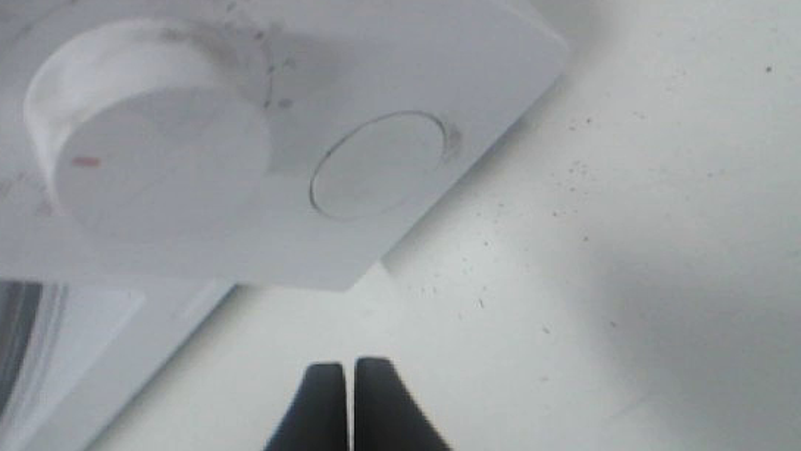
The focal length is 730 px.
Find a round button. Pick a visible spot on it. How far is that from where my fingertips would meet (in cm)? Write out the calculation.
Where the fingertips would meet: at (332, 413), depth ≈ 12.0 cm
Round button: at (376, 165), depth ≈ 15.7 cm
Ahead = object depth - fingertip depth = 15.7 - 12.0 = 3.7 cm
Right of the fingertips ≈ 1.0 cm
Down from the fingertips ≈ -4.4 cm
Straight-line distance = sqrt(ahead^2 + right^2 + down^2) = sqrt(3.7^2 + 1.0^2 + (-4.4)^2) = 5.8 cm
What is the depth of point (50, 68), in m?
0.102
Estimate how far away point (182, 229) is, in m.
0.128
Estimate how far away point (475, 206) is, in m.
0.202
